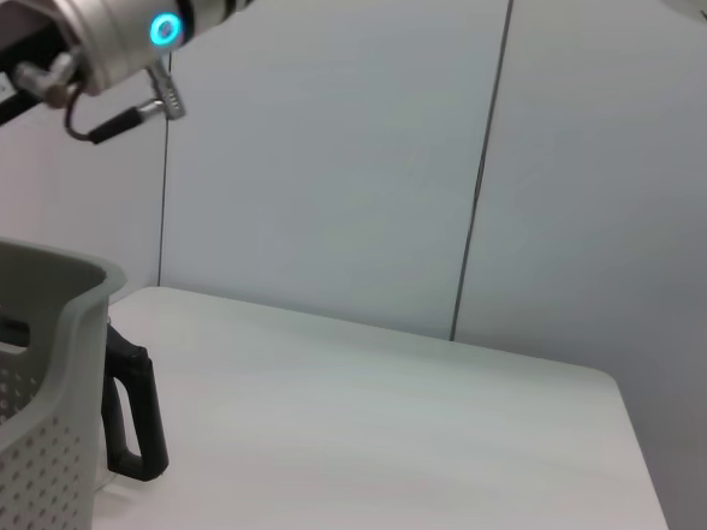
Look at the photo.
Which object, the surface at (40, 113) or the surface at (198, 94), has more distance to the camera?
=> The surface at (198, 94), it's more distant.
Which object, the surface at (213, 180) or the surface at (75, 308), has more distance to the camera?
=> The surface at (213, 180), it's more distant.
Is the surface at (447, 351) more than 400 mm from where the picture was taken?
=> Yes.
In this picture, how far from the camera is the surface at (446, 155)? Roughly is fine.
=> Estimated at 832 mm.
